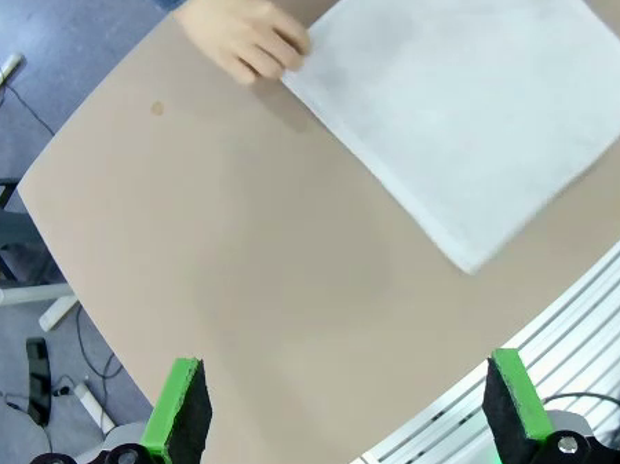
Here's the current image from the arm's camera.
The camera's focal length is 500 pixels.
- the spot at column 398, row 361 camera range: 54.6 centimetres.
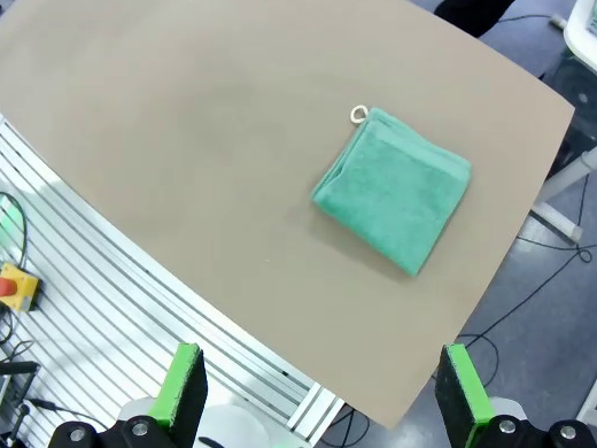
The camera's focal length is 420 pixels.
- the spot at column 558, row 114 camera range: 58.2 centimetres.
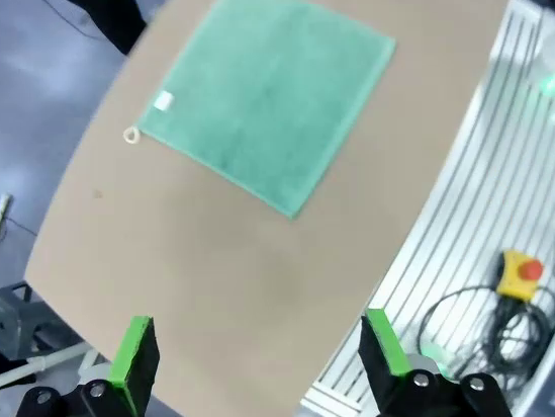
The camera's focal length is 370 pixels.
- the spot at column 61, row 390 camera range: 159.1 centimetres.
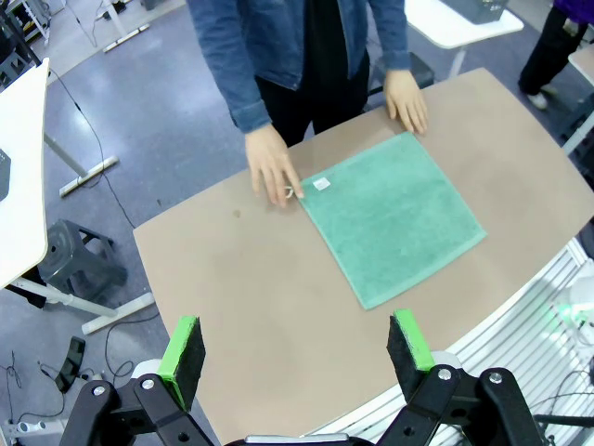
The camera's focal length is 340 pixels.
- the spot at column 296, row 155 camera range: 82.9 centimetres.
